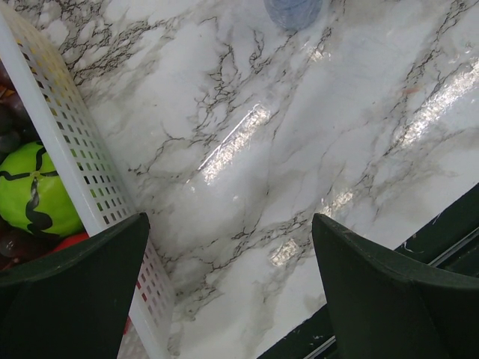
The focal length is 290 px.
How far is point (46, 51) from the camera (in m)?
0.238
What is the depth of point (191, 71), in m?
0.259
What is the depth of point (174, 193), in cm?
27.9
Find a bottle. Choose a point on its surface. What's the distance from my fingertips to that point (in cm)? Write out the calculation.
Where the fingertips would meet: at (228, 220), depth ≈ 14.9 cm
Bottle: at (295, 15), depth ≈ 22.9 cm
Forward = object depth - fingertip depth = 22.9 - 14.9 = 8.0 cm
Right of the fingertips ≈ 4.9 cm
Down from the fingertips ≈ -15.1 cm
Distance = sqrt(forward^2 + right^2 + down^2) = sqrt(8.0^2 + 4.9^2 + (-15.1)^2) = 17.8 cm
